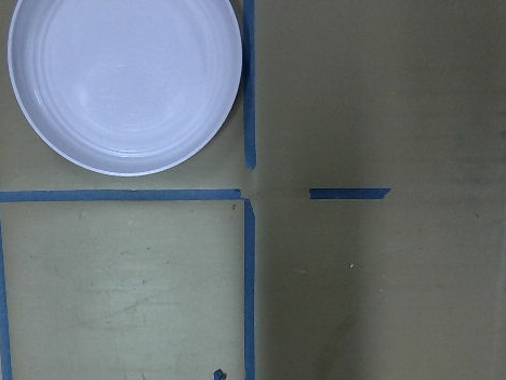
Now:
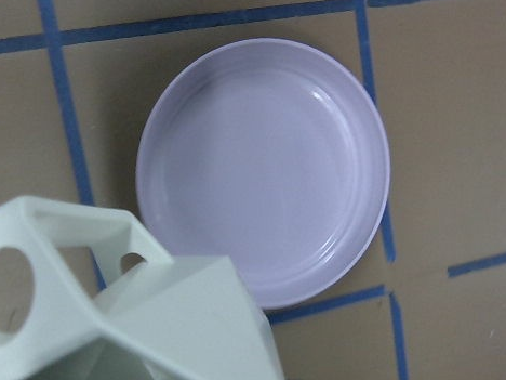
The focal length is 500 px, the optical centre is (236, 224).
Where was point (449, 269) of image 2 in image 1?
[312, 190]
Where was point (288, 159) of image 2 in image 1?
[157, 51]
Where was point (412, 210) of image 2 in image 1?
[279, 124]
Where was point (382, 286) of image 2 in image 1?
[238, 190]
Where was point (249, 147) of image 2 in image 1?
[122, 35]
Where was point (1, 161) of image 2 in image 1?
out of view
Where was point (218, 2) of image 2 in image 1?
out of view
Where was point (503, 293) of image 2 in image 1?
[371, 229]
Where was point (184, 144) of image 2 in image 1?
[64, 22]
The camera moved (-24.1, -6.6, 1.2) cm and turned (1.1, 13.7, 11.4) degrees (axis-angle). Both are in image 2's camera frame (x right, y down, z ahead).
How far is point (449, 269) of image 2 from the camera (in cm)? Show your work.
Same point in image 1: (312, 190)
Lens distortion: small
With the camera's turn undone = (312, 190) rotated by (-1.1, -13.7, -11.4) degrees = (185, 197)
Parallax in x = 185 - 449 = -264 px
Pixels from centre = 185 - 236 = -51 px
Depth = (focal length · move right - pixels from centre · move ahead) / parallax = (500 · (-24.1) - (-51) · 1.2) / (-264) = (-12050 - (-61.2)) / (-264) = -11988.8 / (-264) = 45.4 cm
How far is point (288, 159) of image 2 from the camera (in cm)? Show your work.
Same point in image 1: (157, 51)
Lens distortion: small
With the camera's turn undone = (157, 51) rotated by (-1.1, -13.7, -11.4) degrees = (-7, 81)
Parallax in x = -7 - 288 = -295 px
Pixels from centre = -7 - 236 = -243 px
Depth = (focal length · move right - pixels from centre · move ahead) / parallax = (500 · (-24.1) - (-243) · 1.2) / (-295) = (-12050 - (-291.6)) / (-295) = -11758.4 / (-295) = 39.9 cm
